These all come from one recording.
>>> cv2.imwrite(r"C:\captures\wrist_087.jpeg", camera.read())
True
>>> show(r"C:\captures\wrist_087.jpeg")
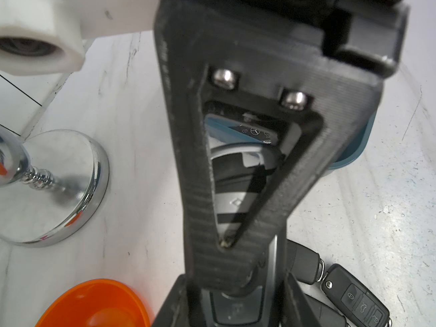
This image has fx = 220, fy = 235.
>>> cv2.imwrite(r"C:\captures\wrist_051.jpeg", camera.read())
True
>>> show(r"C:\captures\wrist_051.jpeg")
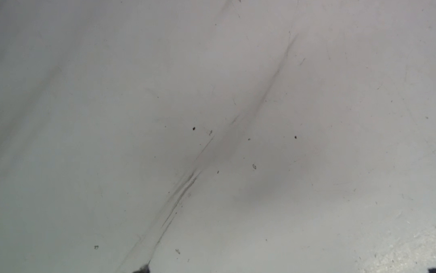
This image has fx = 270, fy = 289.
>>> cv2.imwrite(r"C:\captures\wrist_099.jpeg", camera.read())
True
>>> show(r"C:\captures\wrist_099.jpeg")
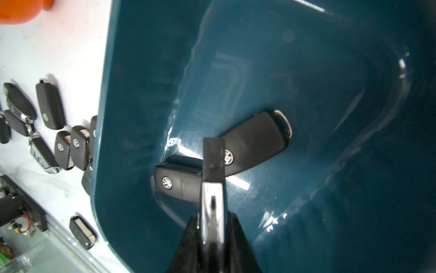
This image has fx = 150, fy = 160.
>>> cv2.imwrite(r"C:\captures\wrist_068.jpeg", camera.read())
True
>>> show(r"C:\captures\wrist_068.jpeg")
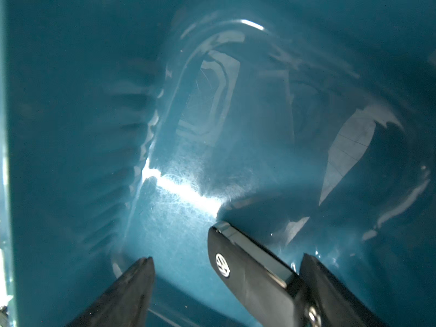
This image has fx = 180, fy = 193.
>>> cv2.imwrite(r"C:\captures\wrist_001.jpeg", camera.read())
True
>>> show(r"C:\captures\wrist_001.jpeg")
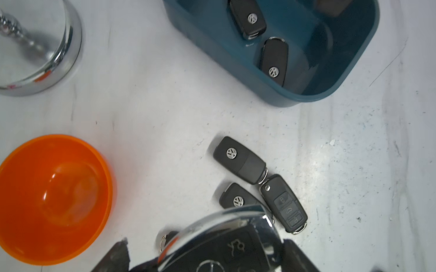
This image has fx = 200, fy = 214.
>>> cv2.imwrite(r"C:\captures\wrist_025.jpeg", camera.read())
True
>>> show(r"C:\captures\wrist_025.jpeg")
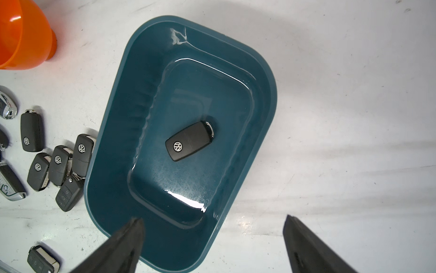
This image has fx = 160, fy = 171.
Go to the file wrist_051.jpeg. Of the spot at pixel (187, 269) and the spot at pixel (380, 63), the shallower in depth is the spot at pixel (380, 63).
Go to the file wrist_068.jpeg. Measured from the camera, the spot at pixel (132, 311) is 3.2 inches away.
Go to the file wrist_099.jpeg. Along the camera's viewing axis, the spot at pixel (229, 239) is 2.7 inches out.
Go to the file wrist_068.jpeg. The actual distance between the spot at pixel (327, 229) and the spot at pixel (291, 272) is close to 1.6 inches.
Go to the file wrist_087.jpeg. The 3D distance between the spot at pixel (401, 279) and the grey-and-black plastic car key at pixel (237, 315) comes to 9.7 inches.
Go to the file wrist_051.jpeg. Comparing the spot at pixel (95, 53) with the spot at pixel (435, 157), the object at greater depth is the spot at pixel (95, 53).
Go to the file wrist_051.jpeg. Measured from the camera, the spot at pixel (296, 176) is 6.4 inches away.
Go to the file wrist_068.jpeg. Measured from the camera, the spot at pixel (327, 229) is 4.3 inches away.
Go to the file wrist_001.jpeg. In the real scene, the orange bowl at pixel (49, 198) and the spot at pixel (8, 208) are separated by 1.4 inches, point to point.
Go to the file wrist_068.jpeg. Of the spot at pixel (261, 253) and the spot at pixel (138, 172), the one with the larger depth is the spot at pixel (138, 172).
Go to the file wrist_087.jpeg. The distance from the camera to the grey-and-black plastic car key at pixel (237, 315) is 3.1 inches.
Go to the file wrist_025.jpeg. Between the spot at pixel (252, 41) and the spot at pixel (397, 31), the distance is 6.1 inches.
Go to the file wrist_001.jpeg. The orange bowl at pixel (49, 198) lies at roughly 7.9 inches from the camera.
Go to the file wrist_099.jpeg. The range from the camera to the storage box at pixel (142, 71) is 4.1 inches.
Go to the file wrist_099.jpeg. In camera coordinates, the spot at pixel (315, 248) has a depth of 4.2 inches.
